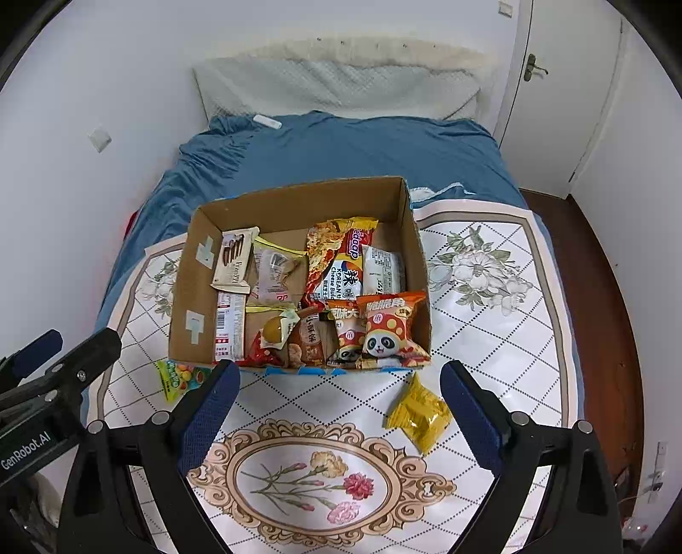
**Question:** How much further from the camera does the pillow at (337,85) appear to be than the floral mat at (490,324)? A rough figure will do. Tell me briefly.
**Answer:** My estimate is 29 in.

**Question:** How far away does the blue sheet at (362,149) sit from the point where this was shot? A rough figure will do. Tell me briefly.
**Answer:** The camera is 40 in from the blue sheet at (362,149).

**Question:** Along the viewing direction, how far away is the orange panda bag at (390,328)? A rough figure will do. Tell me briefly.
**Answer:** Close to 11 in.

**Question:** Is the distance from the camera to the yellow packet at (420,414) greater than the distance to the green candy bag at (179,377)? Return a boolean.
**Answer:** False

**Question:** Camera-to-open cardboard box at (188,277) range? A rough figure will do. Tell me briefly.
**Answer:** It's about 15 in away.

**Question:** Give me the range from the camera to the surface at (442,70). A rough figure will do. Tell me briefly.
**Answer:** The surface at (442,70) sits about 37 in away.

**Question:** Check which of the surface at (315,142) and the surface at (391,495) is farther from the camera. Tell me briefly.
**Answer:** I think the surface at (315,142).

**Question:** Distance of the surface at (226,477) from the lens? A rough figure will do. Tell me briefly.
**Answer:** Close to 12 in.

